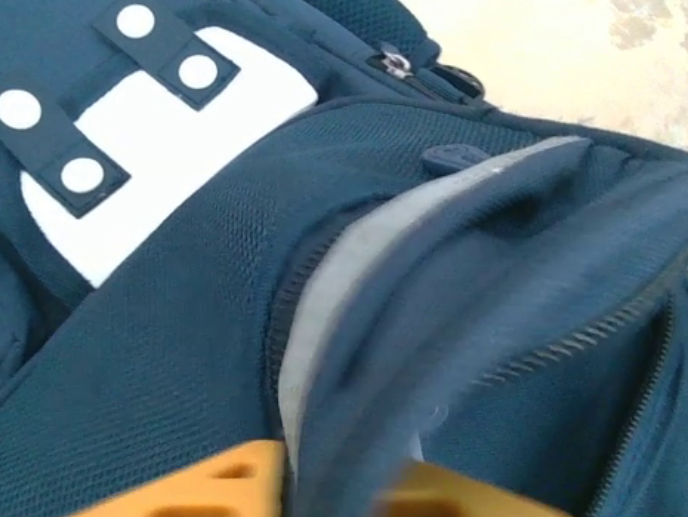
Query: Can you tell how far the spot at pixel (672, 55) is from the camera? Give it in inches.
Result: 15.2 inches
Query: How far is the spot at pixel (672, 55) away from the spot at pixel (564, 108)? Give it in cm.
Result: 9.7 centimeters
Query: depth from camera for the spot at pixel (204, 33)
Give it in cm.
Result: 22.7 centimeters
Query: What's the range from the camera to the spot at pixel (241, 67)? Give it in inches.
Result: 8.8 inches
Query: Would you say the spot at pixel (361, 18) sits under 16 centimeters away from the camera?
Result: no
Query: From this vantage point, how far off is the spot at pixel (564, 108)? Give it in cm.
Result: 35.3 centimeters
